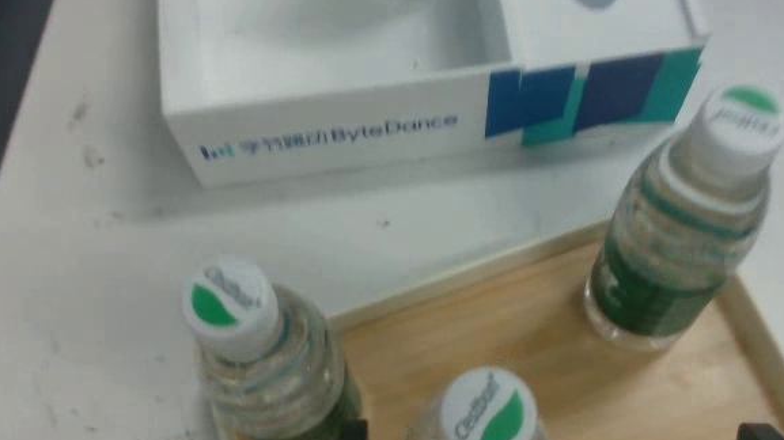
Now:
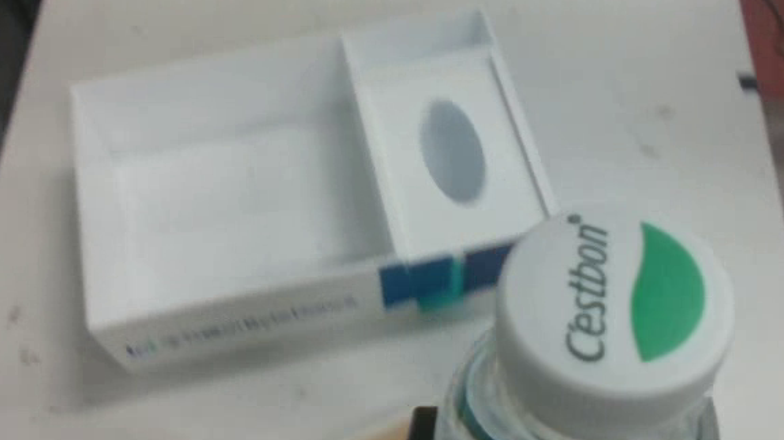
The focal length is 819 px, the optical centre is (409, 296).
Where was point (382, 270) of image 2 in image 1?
[494, 77]
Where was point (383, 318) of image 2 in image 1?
[483, 148]
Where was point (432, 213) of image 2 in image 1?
[557, 20]
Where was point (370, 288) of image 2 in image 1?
[476, 101]
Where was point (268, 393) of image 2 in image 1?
[350, 219]
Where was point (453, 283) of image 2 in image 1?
[566, 109]
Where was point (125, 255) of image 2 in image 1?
[201, 60]
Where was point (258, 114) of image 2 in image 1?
out of view
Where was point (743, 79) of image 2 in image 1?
out of view
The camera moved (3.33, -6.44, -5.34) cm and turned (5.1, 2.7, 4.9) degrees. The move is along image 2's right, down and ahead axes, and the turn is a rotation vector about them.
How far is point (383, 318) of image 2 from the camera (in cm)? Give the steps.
In image 1: (483, 148)
Lens distortion: small
Without the rotation = (483, 148) rotated by (-5.1, -2.7, -4.9) degrees = (434, 218)
Disparity in y = 218 - 318 = -100 px
Pixels from centre = 218 - 296 = -78 px
Depth = (focal length × move down - pixels from centre × move ahead) / disparity = (819 × (-6.44) - (-78) × (-5.34)) / (-100) = (-5274.36 - 416.52) / (-100) = -5690.88 / (-100) = 56.9 cm
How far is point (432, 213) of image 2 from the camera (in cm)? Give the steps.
In image 1: (557, 20)
Lens distortion: small
Without the rotation = (557, 20) rotated by (-5.1, -2.7, -4.9) degrees = (494, 91)
Disparity in y = 91 - 213 = -122 px
Pixels from centre = 91 - 296 = -205 px
Depth = (focal length × move down - pixels from centre × move ahead) / disparity = (819 × (-6.44) - (-205) × (-5.34)) / (-122) = (-5274.36 - 1094.7) / (-122) = -6369.06 / (-122) = 52.2 cm
